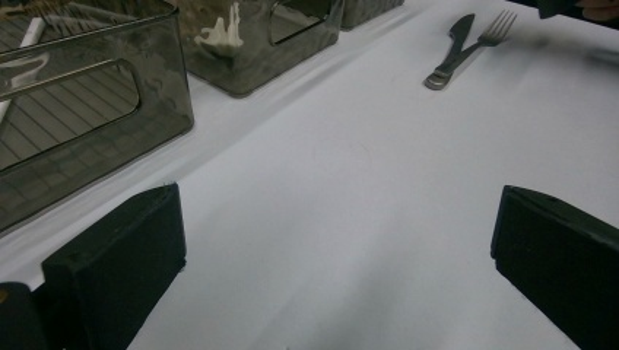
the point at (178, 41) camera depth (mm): 177
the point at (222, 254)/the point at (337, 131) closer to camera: point at (222, 254)
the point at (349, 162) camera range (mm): 212
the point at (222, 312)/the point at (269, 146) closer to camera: point at (222, 312)
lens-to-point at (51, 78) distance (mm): 138
